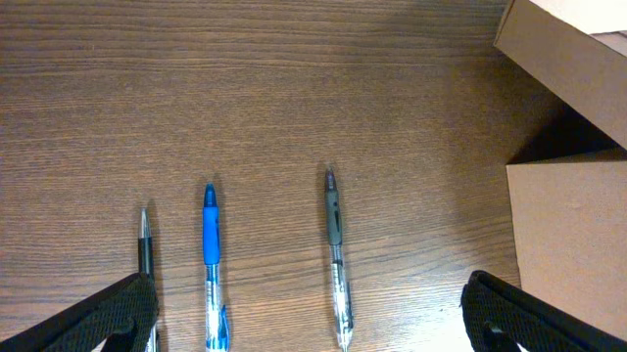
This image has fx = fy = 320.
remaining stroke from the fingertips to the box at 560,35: 15 centimeters
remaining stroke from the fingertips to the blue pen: 10 centimeters
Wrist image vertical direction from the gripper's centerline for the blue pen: Down
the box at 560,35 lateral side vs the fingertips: Right
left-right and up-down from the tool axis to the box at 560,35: Right: 16 centimeters; up: 6 centimeters
